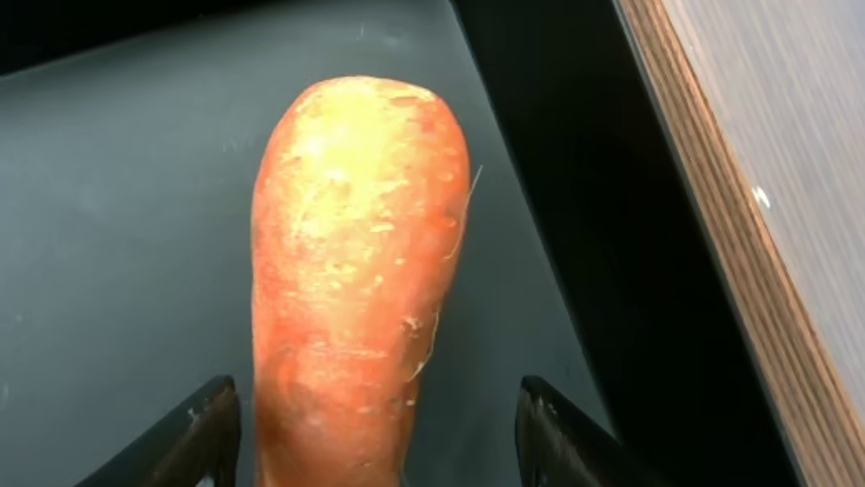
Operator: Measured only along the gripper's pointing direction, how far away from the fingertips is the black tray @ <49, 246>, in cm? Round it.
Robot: That'd be 3 centimeters.
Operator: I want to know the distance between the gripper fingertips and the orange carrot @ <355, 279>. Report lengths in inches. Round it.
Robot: Something like 1 inch.
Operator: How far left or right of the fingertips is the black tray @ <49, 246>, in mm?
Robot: Estimate: 71 millimeters to the left.
